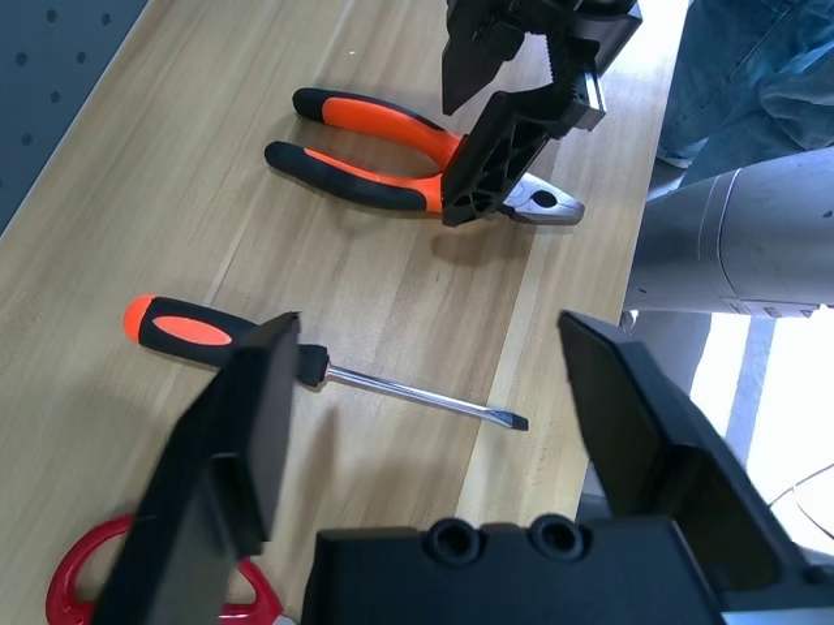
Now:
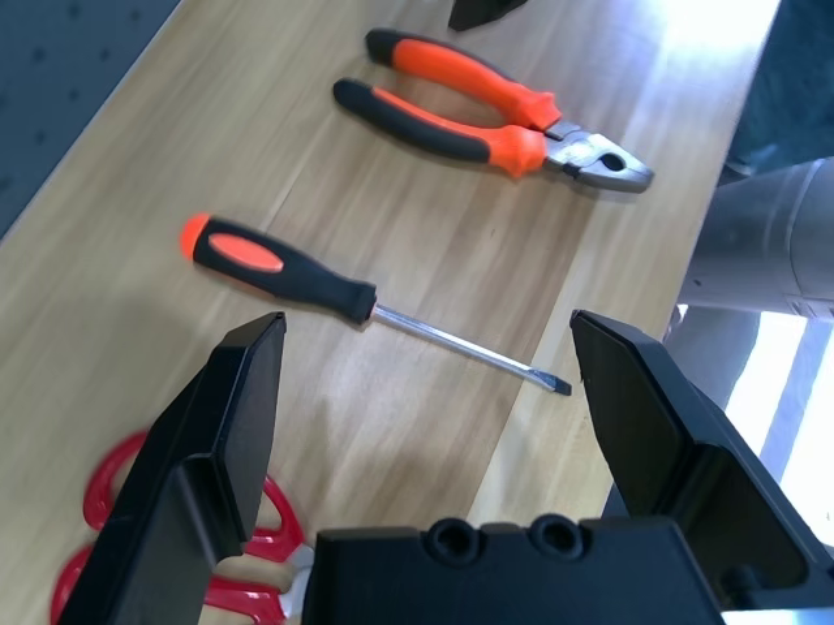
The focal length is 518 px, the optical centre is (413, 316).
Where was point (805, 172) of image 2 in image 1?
[728, 182]
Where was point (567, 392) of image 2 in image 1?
[524, 427]
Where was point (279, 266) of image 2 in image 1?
[227, 340]
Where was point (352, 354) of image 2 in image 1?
[311, 416]
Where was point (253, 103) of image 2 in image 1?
[186, 173]
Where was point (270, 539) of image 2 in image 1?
[243, 615]
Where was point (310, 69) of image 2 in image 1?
[241, 134]
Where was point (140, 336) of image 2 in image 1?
[92, 424]
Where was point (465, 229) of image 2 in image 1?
[410, 279]
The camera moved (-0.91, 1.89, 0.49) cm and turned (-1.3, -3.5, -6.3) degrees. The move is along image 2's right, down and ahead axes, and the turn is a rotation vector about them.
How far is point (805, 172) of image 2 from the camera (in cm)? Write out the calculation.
Match in image 1: (728, 182)
Lens distortion: small
Corrected for the turn = (728, 182) rotated by (1.3, 3.5, 6.3) degrees = (789, 202)
Shift in y = 202 - 172 = 30 px
Pixels from centre = 202 - 316 = -114 px
Depth = (focal length * move down - pixels from centre * move ahead) / shift = (518 * 1.89 - (-114) * 0.49) / 30 = (979.02 - (-55.86)) / 30 = 1034.88 / 30 = 34.5 cm
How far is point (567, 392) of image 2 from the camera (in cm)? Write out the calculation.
Match in image 1: (524, 427)
Lens distortion: small
Corrected for the turn = (524, 427) rotated by (1.3, 3.5, 6.3) degrees = (544, 430)
Shift in y = 430 - 392 = 38 px
Pixels from centre = 430 - 316 = 114 px
Depth = (focal length * move down - pixels from centre * move ahead) / shift = (518 * 1.89 - 114 * 0.49) / 38 = (979.02 - 55.86) / 38 = 923.16 / 38 = 24.3 cm
